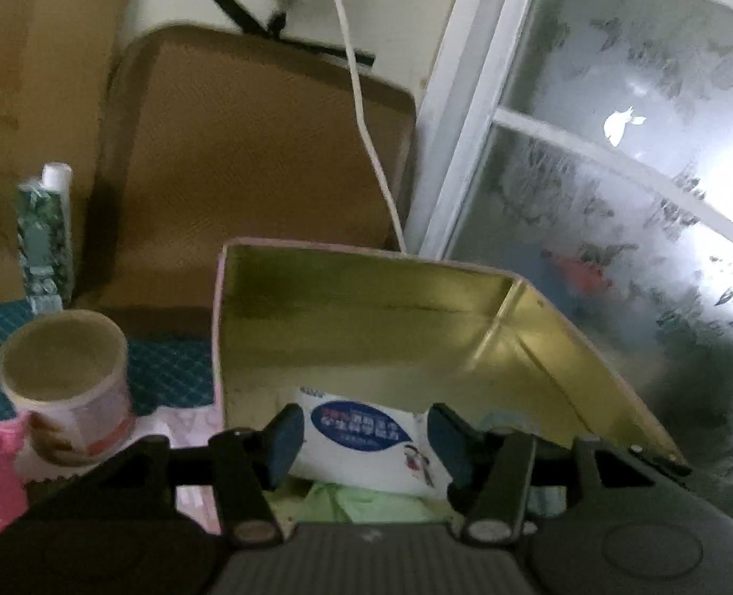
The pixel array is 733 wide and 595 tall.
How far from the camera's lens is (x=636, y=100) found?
32.9 centimetres

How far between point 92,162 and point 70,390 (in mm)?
252

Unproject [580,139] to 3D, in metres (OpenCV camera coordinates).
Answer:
(0.254, -0.193, 0.397)

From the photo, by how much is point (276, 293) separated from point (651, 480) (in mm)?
307

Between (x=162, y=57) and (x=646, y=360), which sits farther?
(x=646, y=360)

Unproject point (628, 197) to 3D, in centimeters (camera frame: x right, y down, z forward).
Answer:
(29.2, -11.6, 36.3)

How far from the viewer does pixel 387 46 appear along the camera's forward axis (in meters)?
0.432

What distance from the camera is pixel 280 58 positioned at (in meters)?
0.338

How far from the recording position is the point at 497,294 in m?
0.401

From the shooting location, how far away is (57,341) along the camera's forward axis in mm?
176

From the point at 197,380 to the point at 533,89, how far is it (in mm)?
503

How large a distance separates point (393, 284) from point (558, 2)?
44.5cm

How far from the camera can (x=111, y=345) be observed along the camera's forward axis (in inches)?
7.50

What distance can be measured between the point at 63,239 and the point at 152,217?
0.100m

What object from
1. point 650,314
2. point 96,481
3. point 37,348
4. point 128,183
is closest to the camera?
point 96,481

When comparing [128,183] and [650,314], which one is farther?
[650,314]

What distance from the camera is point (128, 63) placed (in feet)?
0.871

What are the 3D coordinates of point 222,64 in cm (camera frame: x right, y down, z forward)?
(-13.6, -22.3, 31.1)

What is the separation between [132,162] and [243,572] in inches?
14.91

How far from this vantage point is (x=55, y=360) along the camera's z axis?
6.50 inches

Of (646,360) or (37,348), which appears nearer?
(37,348)

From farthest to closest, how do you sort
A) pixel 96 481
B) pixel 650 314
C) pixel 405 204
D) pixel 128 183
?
pixel 405 204 > pixel 650 314 > pixel 128 183 > pixel 96 481

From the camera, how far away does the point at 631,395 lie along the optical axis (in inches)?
10.14
